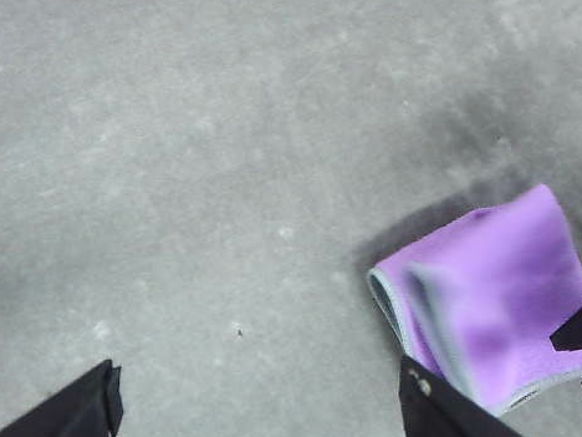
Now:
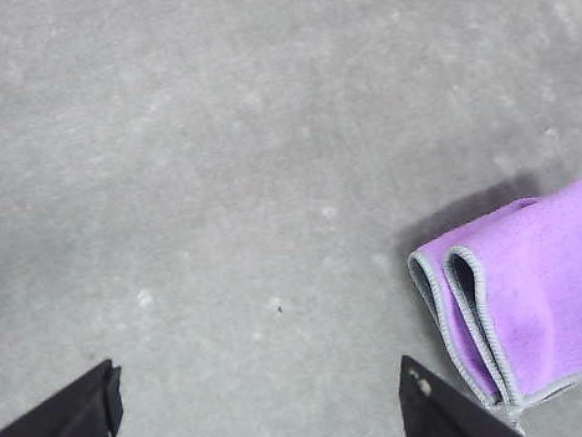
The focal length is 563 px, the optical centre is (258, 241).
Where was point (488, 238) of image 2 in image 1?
[446, 250]
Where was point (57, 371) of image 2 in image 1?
[14, 410]
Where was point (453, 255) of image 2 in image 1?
[412, 269]
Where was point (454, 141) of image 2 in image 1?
[407, 155]
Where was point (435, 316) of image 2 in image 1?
[397, 331]
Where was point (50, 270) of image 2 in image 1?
[3, 307]
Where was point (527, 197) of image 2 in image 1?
[483, 207]
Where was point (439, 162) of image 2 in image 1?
[394, 177]
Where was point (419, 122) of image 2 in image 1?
[372, 139]
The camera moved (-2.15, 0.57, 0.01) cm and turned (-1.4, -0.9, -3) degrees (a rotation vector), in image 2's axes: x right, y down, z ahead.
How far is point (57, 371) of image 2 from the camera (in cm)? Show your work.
Match in image 1: (14, 410)
Lens distortion: small
Without the rotation = (14, 410) rotated by (1.4, 0.9, 3) degrees = (18, 381)
Disparity in x = 18 - 57 = -39 px
Pixels from centre = 18 - 258 = -240 px
Depth = (focal length × move right - pixels from centre × move ahead) / disparity = (563 × (-2.15) - (-240) × 0.01) / (-39) = (-1210.45 - (-2.4)) / (-39) = -1208.05 / (-39) = 31.0 cm
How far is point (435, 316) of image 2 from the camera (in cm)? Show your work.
Match in image 1: (397, 331)
Lens distortion: small
Without the rotation = (397, 331) rotated by (1.4, 0.9, 3) degrees = (401, 325)
Disparity in x = 401 - 435 = -34 px
Pixels from centre = 401 - 258 = 143 px
Depth = (focal length × move right - pixels from centre × move ahead) / disparity = (563 × (-2.15) - 143 × 0.01) / (-34) = (-1210.45 - 1.43) / (-34) = -1211.88 / (-34) = 35.6 cm
